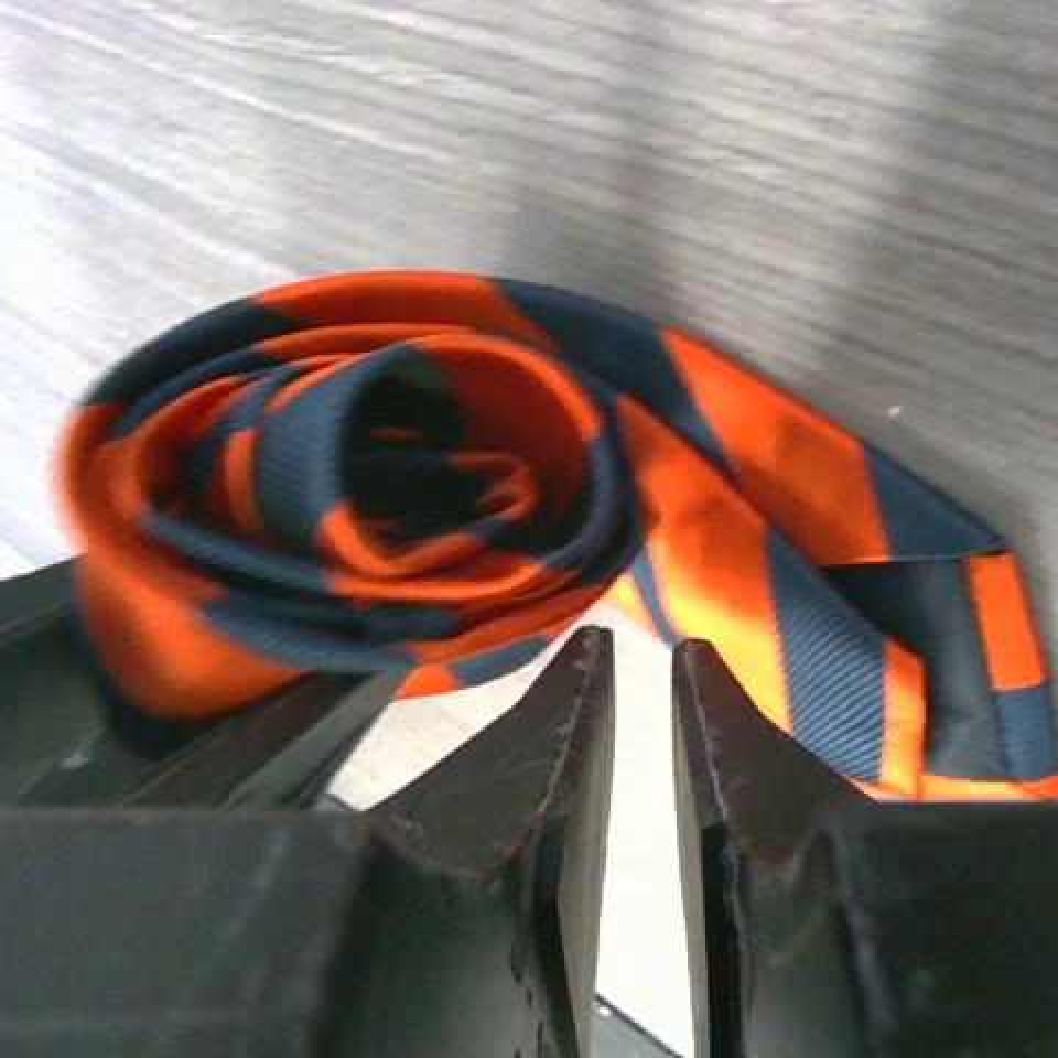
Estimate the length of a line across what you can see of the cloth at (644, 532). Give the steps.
Real size ~ 12.9 cm
Endpoints: (61, 466), (1016, 574)
Size in pixels = sqrt((1016 - 61)**2 + (574 - 466)**2) = 961 px
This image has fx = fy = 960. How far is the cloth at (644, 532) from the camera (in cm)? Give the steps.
Distance = focal length * real size / size in pixels = 960 * 12.9 / 961 = 12.9 cm
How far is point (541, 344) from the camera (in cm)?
15.3
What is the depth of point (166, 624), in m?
0.126
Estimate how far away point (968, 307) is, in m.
0.122
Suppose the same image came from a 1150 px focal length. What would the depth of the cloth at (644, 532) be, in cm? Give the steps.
Distance = focal length * real size / size in pixels = 1150 * 12.9 / 961 = 15.4 cm
